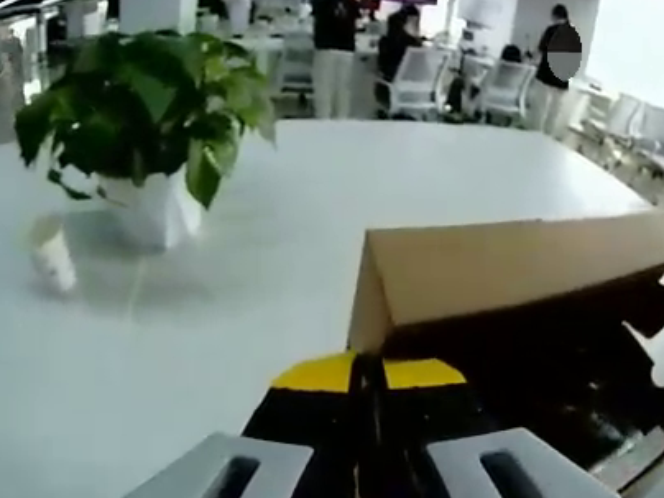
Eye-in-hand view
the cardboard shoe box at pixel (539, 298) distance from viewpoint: 10 cm
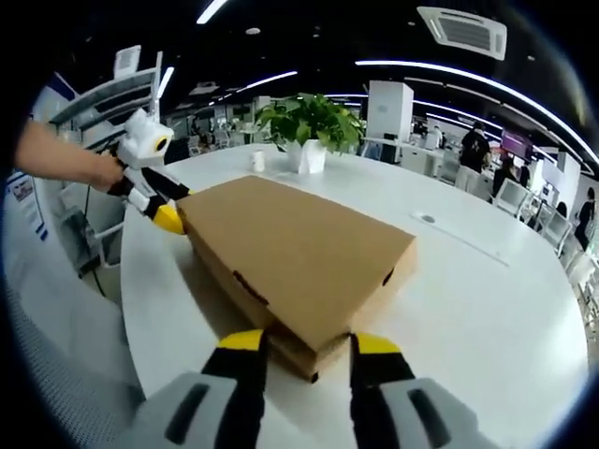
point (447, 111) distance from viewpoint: 412 cm
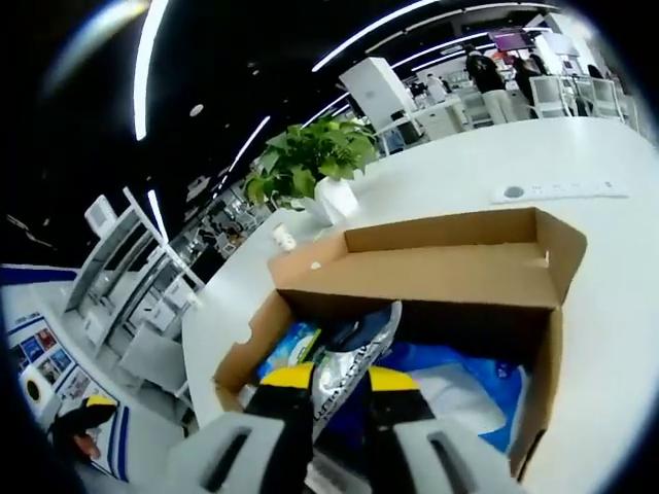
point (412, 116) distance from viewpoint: 246 cm
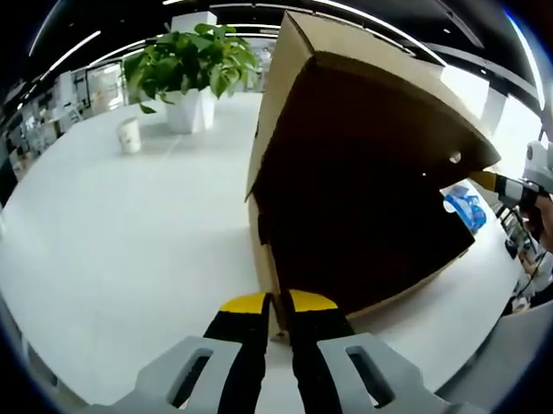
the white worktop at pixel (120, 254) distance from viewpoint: 19 cm
